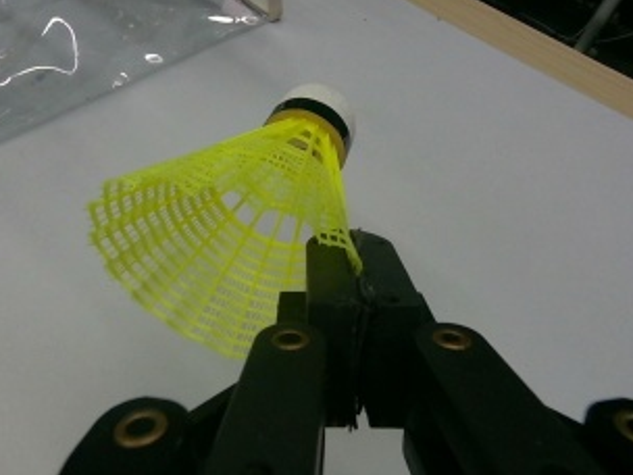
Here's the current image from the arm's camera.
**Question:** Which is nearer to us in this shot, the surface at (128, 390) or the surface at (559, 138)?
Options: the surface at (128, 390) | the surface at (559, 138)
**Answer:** the surface at (128, 390)

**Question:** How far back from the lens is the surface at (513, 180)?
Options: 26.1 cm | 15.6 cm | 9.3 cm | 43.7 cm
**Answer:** 26.1 cm

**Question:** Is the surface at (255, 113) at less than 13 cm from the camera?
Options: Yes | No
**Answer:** No

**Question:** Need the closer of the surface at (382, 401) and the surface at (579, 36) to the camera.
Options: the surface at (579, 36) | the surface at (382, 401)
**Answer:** the surface at (382, 401)

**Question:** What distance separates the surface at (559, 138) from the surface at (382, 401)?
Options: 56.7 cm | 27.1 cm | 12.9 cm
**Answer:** 27.1 cm

